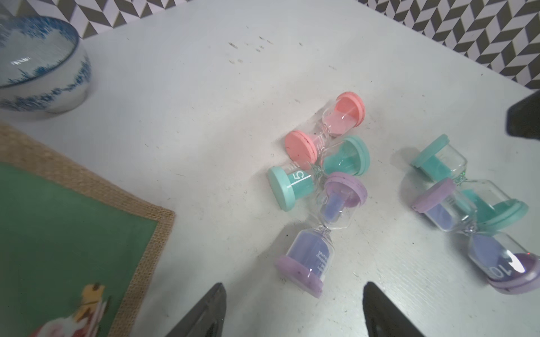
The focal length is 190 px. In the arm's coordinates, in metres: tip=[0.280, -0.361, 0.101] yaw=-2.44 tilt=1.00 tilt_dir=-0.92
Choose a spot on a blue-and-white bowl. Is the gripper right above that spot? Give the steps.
Blue-and-white bowl: pixel (60, 76)
Where the gripper would land: (275, 288)
Offset right in the picture: about -0.256 m
Offset up in the picture: about 0.205 m
Picture right, in the arm's axes = (cos(yaw), sin(yaw)) = (cos(-2.44), sin(-2.44)) = (-0.764, -0.645)
Picture up, in the arm's axes = (-sin(yaw), cos(yaw)) = (0.645, -0.764)
Move = offset right * picture right + offset up * picture up = -0.256 * (-0.764, -0.645) + 0.205 * (0.645, -0.764) = (0.328, 0.009) m
New position = tip + move = (0.280, -0.361) + (0.328, 0.009) = (0.608, -0.352) m
Length of the move = sqrt(0.328^2 + 0.009^2) = 0.328 m
Lined up (within 0.02 m)? 0.328 >= 0.02, so no
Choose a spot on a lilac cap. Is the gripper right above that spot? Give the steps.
Lilac cap: pixel (441, 190)
Where the gripper would land: (275, 288)
Offset right in the picture: about 0.161 m
Offset up in the picture: about 0.079 m
Picture right, in the arm's axes = (cos(yaw), sin(yaw)) = (cos(-2.44), sin(-2.44)) = (-0.764, -0.645)
Picture up, in the arm's axes = (-sin(yaw), cos(yaw)) = (0.645, -0.764)
Move = offset right * picture right + offset up * picture up = 0.161 * (-0.764, -0.645) + 0.079 * (0.645, -0.764) = (-0.072, -0.164) m
New position = tip + move = (0.280, -0.361) + (-0.072, -0.164) = (0.208, -0.525) m
Length of the move = sqrt((-0.072)^2 + (-0.164)^2) = 0.179 m
Lined up (within 0.02 m)? 0.179 >= 0.02, so no
